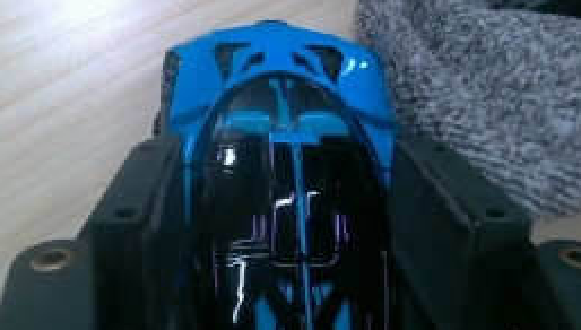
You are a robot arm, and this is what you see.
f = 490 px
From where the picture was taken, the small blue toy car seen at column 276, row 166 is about 3.6 inches away.
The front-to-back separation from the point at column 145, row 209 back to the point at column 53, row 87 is 3.3 inches.
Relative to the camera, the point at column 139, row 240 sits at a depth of 2.7 inches.
